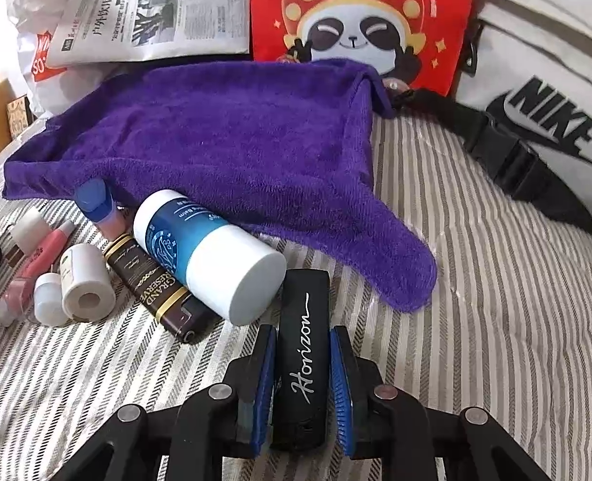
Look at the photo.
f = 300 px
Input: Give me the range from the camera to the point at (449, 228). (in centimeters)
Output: 17.0
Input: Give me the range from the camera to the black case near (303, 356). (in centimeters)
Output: 10.4
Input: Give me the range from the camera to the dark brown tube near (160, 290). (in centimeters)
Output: 13.0
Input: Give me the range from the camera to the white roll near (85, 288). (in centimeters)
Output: 11.4
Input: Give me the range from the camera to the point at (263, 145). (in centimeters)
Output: 21.9
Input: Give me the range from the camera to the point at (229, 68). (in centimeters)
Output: 28.7
